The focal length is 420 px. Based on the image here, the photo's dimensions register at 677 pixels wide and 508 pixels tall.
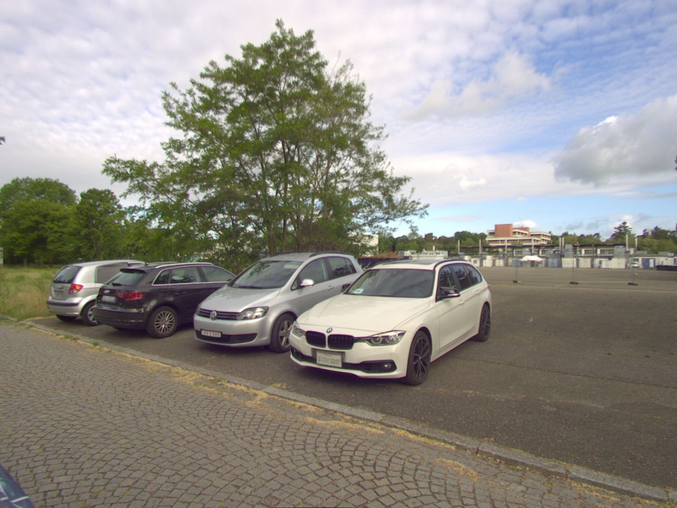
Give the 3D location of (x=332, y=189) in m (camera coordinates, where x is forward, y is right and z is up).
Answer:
(15.59, -0.21, 2.33)

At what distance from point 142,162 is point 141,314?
306 inches

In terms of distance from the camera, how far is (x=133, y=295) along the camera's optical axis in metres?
7.79

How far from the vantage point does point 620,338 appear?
7449 millimetres

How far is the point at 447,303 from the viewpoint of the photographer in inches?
233

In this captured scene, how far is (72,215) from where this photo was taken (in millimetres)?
56399

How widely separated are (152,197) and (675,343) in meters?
14.4

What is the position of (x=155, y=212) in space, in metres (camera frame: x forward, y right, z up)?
(13.24, -5.83, 1.28)

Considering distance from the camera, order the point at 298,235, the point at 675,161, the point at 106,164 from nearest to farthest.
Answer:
the point at 106,164, the point at 298,235, the point at 675,161

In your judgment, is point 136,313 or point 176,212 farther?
point 176,212

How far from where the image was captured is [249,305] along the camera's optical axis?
659 cm

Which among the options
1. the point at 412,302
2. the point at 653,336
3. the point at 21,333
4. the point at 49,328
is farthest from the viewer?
the point at 49,328

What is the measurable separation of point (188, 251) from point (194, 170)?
405cm

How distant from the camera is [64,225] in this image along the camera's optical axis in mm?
64495

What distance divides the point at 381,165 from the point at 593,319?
14.3 metres

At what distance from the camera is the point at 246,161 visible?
44.9ft

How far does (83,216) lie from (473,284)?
204 ft

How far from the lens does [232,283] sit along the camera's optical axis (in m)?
7.97

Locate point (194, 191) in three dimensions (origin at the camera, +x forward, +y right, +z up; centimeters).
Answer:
(1396, -482, 205)

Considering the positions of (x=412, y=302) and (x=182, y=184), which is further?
(x=182, y=184)

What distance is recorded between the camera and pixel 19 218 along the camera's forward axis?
2539 inches

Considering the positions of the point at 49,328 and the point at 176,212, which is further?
the point at 176,212

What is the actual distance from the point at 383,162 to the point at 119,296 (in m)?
16.5
